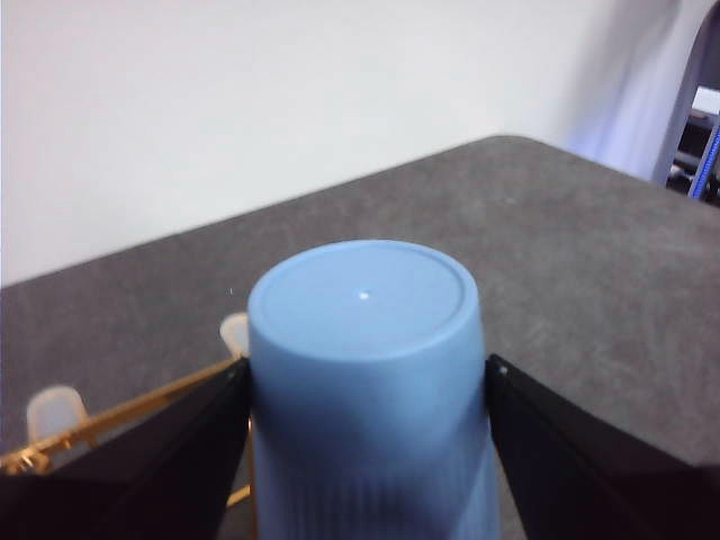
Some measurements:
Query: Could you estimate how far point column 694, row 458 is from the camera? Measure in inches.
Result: 14.1 inches.
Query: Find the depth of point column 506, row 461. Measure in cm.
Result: 11.6 centimetres.
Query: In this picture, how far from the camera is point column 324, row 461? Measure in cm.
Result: 10.8 centimetres.
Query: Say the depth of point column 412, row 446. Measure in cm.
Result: 10.7 centimetres.
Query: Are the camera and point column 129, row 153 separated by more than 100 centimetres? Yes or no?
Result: No.
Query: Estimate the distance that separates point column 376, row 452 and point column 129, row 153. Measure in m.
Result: 0.509 metres.
